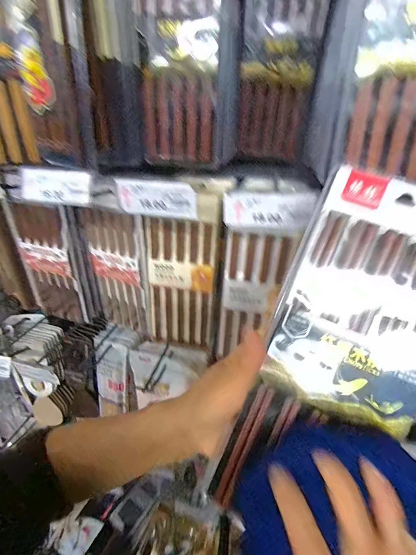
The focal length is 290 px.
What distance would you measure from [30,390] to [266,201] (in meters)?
0.710

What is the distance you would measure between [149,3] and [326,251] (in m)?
0.390

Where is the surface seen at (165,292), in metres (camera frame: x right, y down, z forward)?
(-0.077, 0.028, 0.513)

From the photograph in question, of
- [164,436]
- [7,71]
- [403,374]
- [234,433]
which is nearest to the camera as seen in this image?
[403,374]

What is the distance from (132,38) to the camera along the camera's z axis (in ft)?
1.222

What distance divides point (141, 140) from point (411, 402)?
45.6 centimetres

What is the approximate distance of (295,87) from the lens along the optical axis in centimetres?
45.2

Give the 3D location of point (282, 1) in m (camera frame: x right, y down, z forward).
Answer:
(0.103, -0.384, 0.398)

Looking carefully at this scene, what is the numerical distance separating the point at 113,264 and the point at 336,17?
0.505 metres

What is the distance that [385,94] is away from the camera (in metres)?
0.289

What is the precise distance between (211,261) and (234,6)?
1.133ft

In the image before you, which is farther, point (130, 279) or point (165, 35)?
point (130, 279)

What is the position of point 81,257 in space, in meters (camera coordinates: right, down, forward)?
(-0.254, -0.039, 0.569)

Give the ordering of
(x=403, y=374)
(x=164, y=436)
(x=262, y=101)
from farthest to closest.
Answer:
(x=262, y=101) → (x=164, y=436) → (x=403, y=374)

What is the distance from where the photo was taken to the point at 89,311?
24.13 inches

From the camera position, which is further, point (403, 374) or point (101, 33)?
point (101, 33)

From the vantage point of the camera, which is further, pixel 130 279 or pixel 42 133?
pixel 130 279

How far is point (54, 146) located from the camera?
0.381 meters

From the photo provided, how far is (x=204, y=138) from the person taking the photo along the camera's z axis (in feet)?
1.372

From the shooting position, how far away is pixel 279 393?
223 mm

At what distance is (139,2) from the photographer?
358 millimetres

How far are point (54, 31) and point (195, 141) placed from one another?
0.640ft

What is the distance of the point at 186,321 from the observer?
0.532 m
